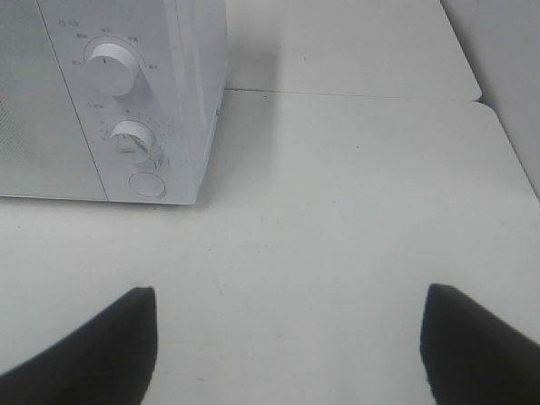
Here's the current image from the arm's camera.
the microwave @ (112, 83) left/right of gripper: left
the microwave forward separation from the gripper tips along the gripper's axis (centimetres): 26.9
